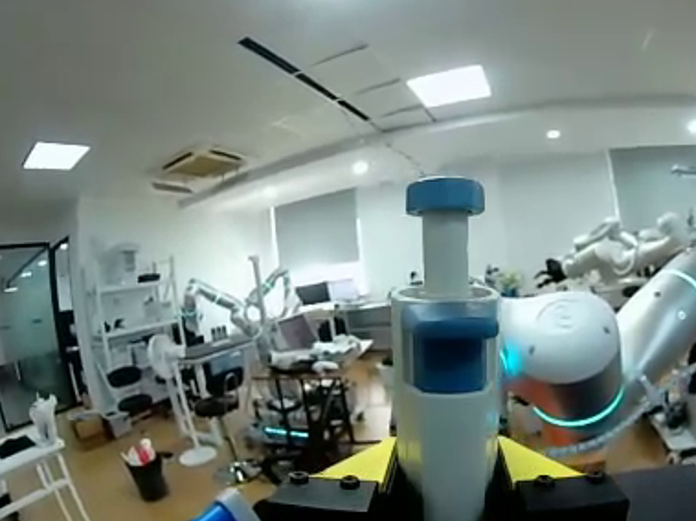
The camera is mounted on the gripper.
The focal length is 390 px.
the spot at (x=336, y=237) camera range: 604.8 cm.
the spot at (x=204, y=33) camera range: 185.0 cm.
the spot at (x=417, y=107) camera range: 331.7 cm.
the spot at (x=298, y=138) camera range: 384.2 cm.
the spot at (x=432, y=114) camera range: 351.1 cm.
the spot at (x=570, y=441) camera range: 30.5 cm.
